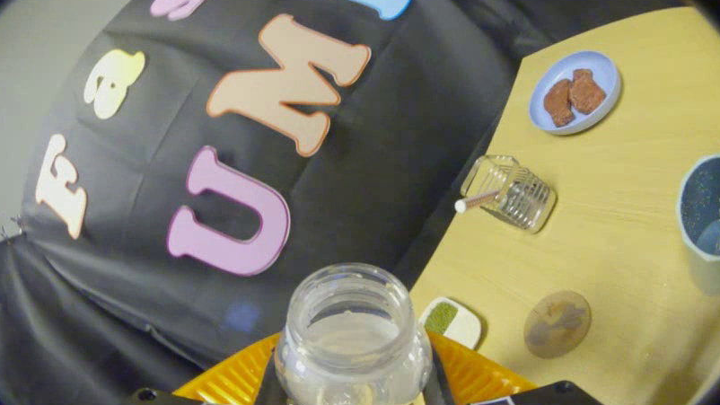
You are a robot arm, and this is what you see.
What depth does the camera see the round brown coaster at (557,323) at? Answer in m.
0.235
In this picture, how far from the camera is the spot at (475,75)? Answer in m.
0.693
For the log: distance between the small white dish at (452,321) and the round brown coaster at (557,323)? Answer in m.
0.170
